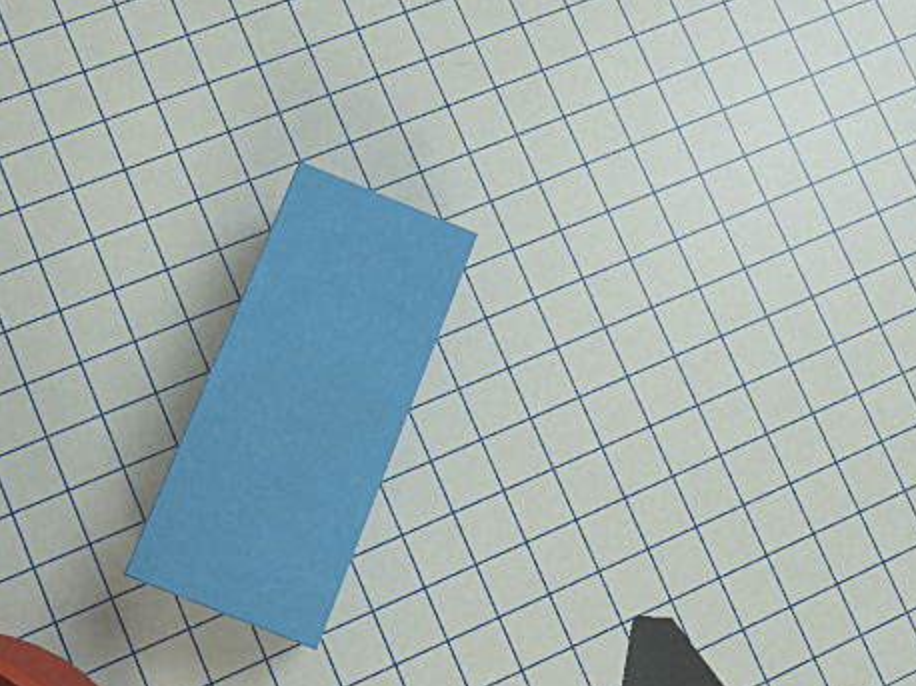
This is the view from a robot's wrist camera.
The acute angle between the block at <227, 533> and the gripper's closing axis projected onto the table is 70 deg.
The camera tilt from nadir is 15 deg.
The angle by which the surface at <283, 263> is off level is 0 deg.
